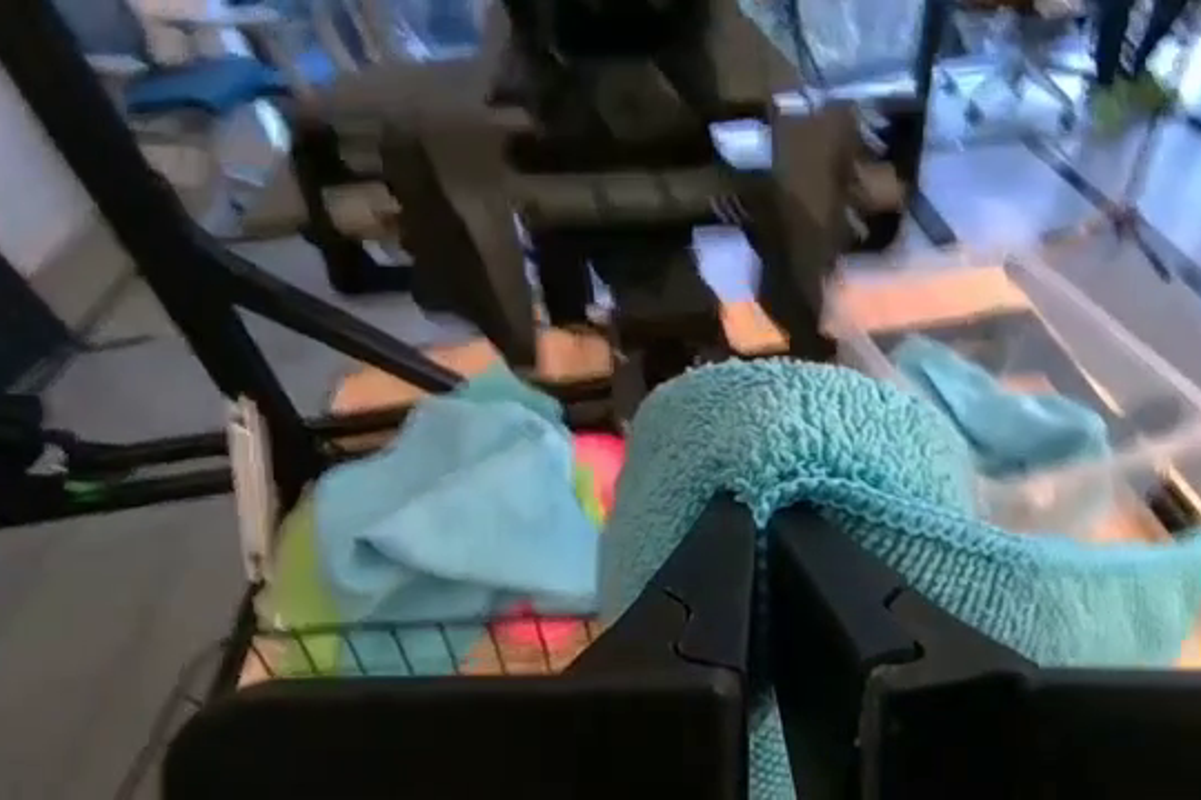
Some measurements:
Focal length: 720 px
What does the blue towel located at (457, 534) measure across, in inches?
About 7.5 in across.
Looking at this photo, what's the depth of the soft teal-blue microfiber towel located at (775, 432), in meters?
0.107 m from the camera.
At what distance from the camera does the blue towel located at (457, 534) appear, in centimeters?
49.7 cm from the camera.
